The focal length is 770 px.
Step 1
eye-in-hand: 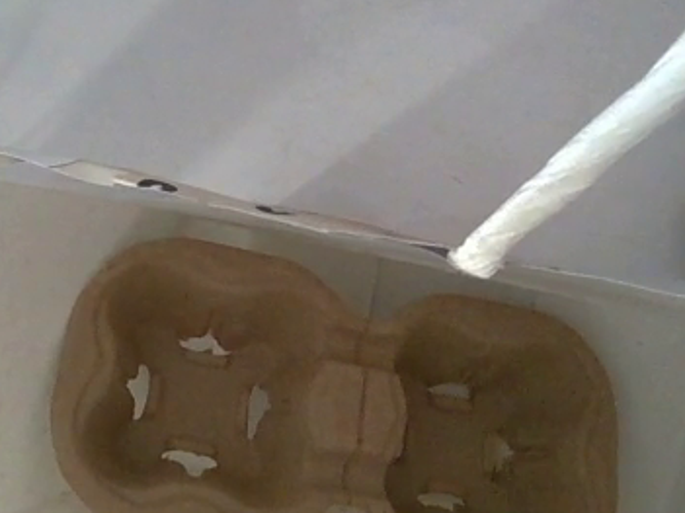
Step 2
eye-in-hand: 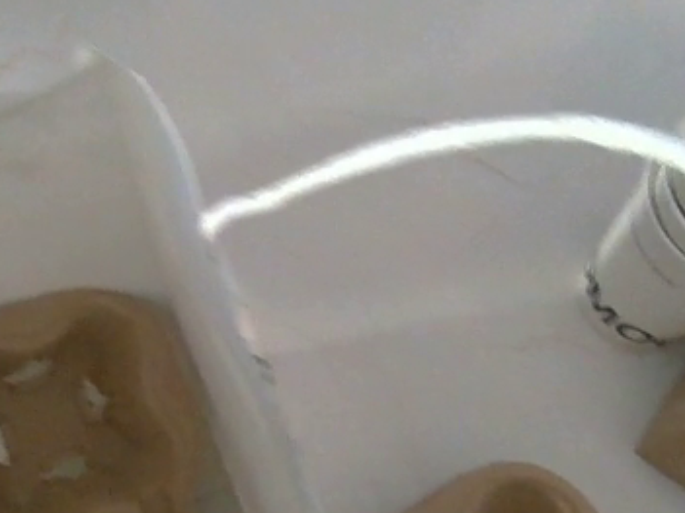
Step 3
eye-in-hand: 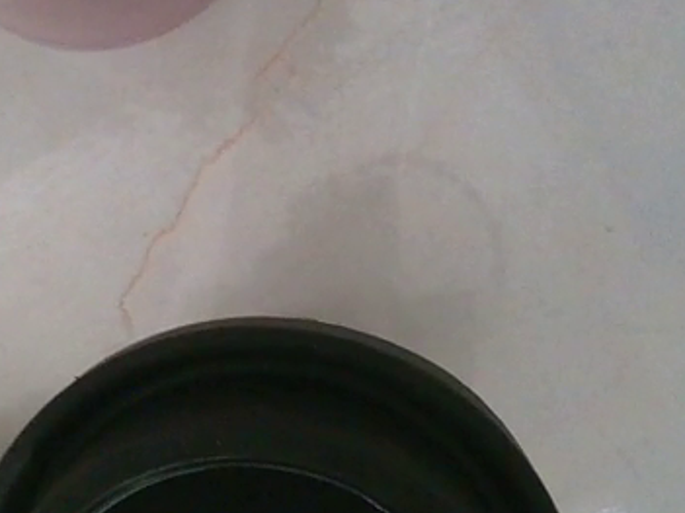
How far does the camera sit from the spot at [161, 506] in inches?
3.6 inches

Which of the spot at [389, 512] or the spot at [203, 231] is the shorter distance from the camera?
the spot at [389, 512]

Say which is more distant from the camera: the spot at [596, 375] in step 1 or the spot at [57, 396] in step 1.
the spot at [596, 375] in step 1

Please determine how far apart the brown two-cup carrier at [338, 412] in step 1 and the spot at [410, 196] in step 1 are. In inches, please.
4.8 inches

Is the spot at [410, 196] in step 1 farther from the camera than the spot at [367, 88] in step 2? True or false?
false

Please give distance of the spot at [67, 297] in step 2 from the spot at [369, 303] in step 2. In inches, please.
7.8 inches

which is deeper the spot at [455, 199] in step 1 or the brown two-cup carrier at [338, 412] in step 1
the spot at [455, 199] in step 1

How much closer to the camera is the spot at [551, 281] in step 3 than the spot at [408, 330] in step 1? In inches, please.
3.2 inches

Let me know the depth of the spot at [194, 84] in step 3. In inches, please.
8.2 inches

